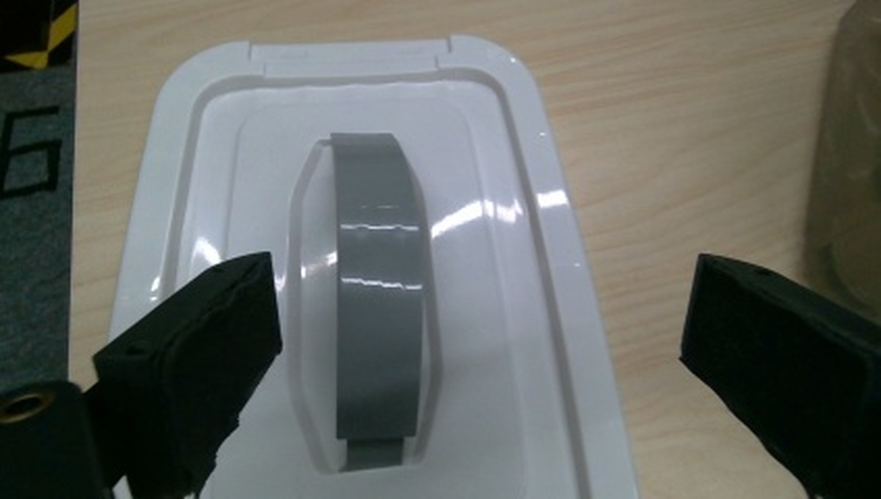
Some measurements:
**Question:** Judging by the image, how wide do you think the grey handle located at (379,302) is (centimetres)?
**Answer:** About 2.4 cm.

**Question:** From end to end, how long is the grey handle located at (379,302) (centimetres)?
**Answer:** About 11.5 cm.

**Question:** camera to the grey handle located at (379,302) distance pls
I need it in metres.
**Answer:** About 0.127 m.

